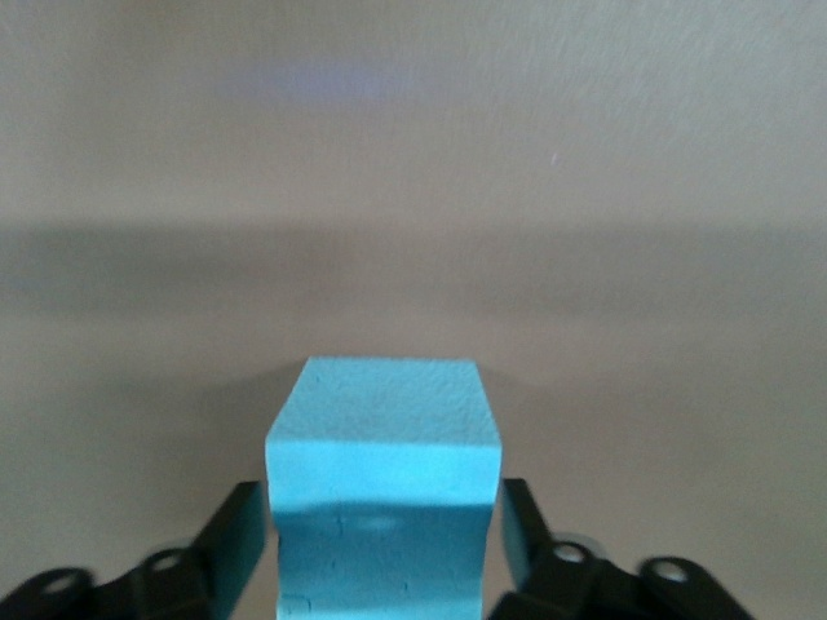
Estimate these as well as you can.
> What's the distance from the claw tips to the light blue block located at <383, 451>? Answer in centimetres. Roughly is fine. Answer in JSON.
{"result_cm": 5}
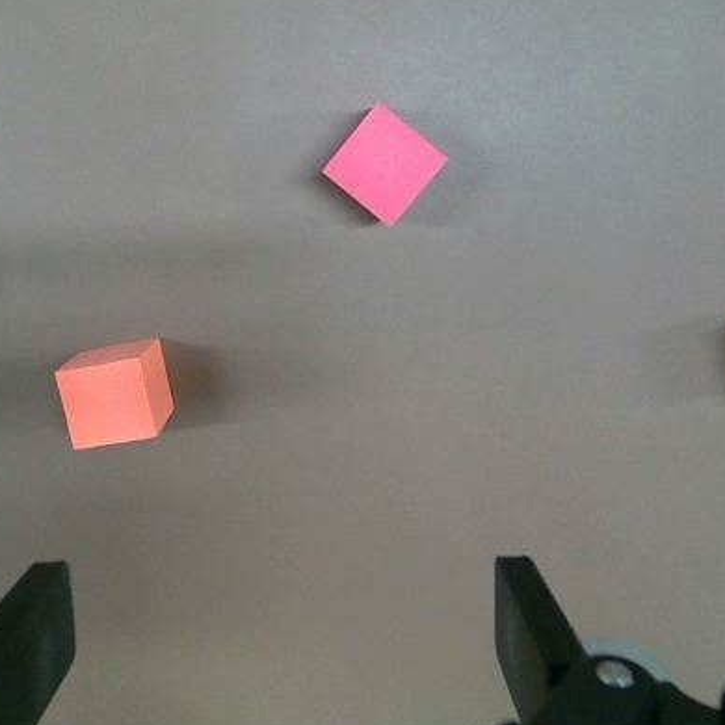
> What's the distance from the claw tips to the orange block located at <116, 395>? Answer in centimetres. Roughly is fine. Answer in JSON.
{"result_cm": 37}
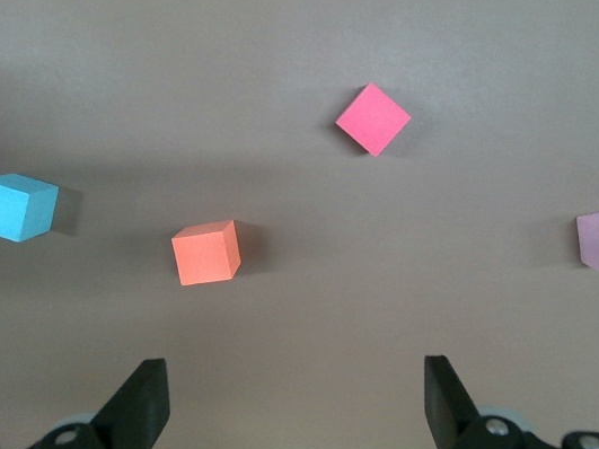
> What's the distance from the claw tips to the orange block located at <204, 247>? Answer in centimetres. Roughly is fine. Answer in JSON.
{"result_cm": 37}
